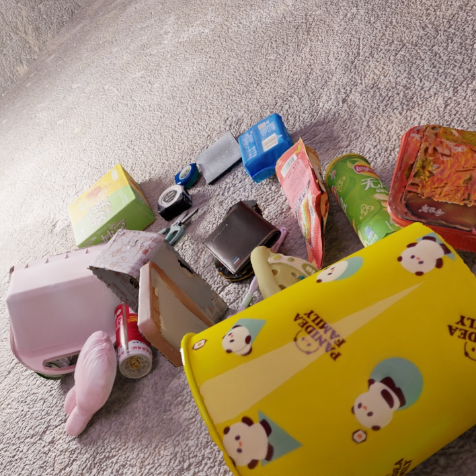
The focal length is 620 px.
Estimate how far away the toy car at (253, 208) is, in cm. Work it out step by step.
Endpoints: (248, 199), (228, 281)
Real span ≈ 13.6 cm
Apparent span = √((248 − 228)² + (281 − 199)²) = 84 px
Distance from the camera = focal length × real span / apparent span = 620 × 13.6 / 84 = 100.4 cm
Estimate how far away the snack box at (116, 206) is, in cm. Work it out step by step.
Endpoints: (72, 230), (142, 191)
Real span ≈ 17.2 cm
Apparent span = √((142 − 72)² + (230 − 191)²) = 80 px
Distance from the camera = focal length × real span / apparent span = 620 × 17.2 / 80 = 133.3 cm
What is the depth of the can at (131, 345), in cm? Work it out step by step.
Endpoints: (123, 303), (135, 379)
Real span ≈ 12.2 cm
Apparent span = √((135 − 123)² + (379 − 303)²) = 77 px
Distance from the camera = focal length × real span / apparent span = 620 × 12.2 / 77 = 98.2 cm
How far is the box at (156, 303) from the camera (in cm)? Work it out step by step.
Endpoints: (114, 234), (205, 329)
Real span ≈ 18.5 cm
Apparent span = √((205 − 114)² + (329 − 234)²) = 132 px
Distance from the camera = focal length × real span / apparent span = 620 × 18.5 / 132 = 86.9 cm
